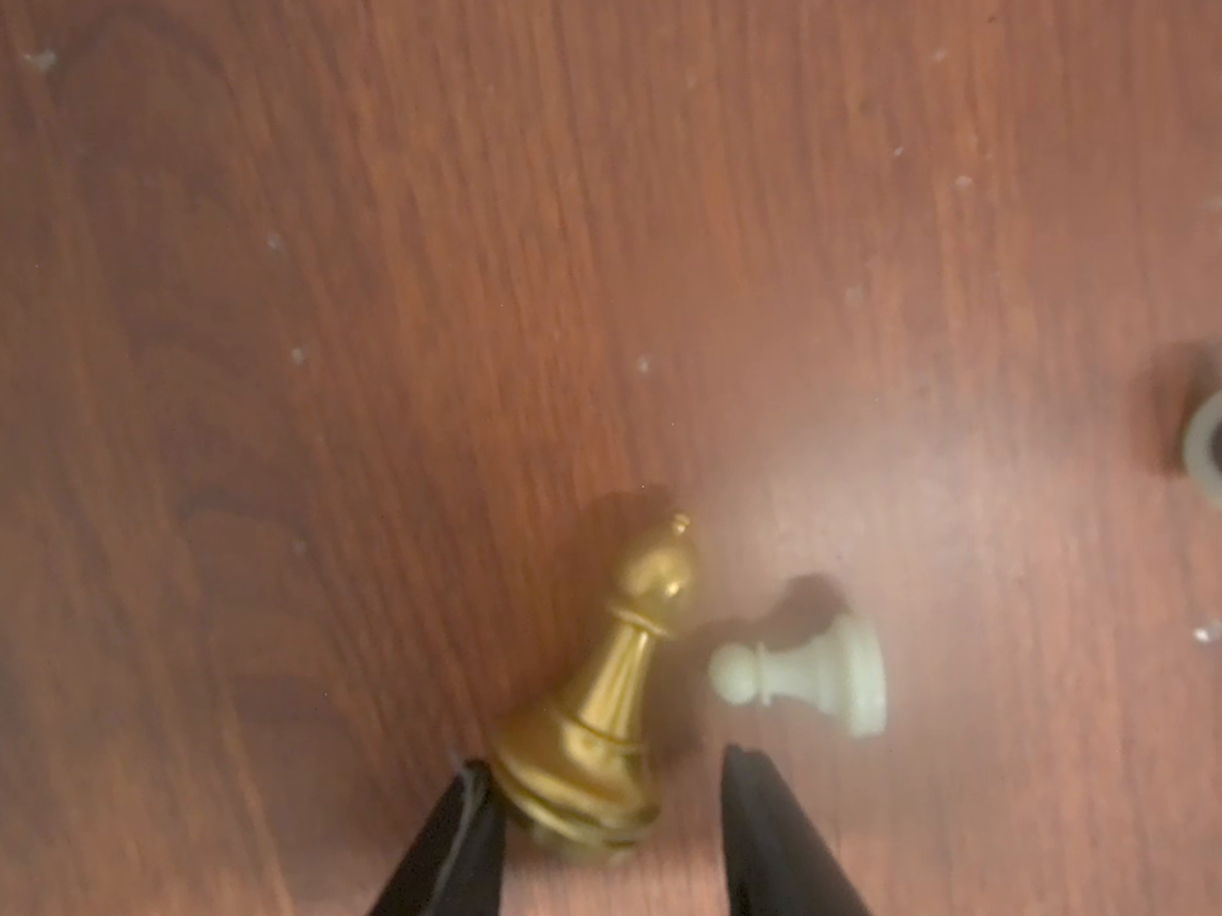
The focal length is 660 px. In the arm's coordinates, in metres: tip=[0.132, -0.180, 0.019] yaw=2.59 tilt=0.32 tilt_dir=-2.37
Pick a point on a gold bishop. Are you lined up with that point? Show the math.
Gold bishop: at (610, 694)
Where the gripper would land: (623, 766)
Gap right in the picture ≈ -0.001 m
Gap up in the picture ≈ 0.010 m
Picture right, in the arm's axes = (cos(yaw), sin(yaw)) = (cos(2.59), sin(2.59)) = (-0.852, 0.524)
Picture up, in the arm's axes = (-sin(yaw), cos(yaw)) = (-0.524, -0.852)
Move = gap right × picture right + gap up × picture up = -0.001 × (-0.852, 0.524) + 0.010 × (-0.524, -0.852) = (-0.004, -0.009) m
Target = tip + move = (0.132, -0.180) + (-0.004, -0.009) = (0.128, -0.189) m
Distance to move = √((-0.004)² + (-0.009)²) = 0.010 m
Lined up (within 0.02 m)? 0.010 < 0.02, so yes
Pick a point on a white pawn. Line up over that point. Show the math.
White pawn: at (809, 674)
Where the gripper would land: (623, 766)
Gap right in the picture ≈ 0.030 m
Gap up in the picture ≈ 0.009 m
Picture right, in the arm's axes = (cos(yaw), sin(yaw)) = (cos(2.59), sin(2.59)) = (-0.852, 0.524)
Picture up, in the arm's axes = (-sin(yaw), cos(yaw)) = (-0.524, -0.852)
Move = gap right × picture right + gap up × picture up = 0.030 × (-0.852, 0.524) + 0.009 × (-0.524, -0.852) = (-0.030, 0.008) m
Target = tip + move = (0.132, -0.180) + (-0.030, 0.008) = (0.102, -0.172) m
Distance to move = √((-0.030)² + 0.008²) = 0.031 m
Already lined up (within 0.02 m)? 0.031 ≥ 0.02, so no
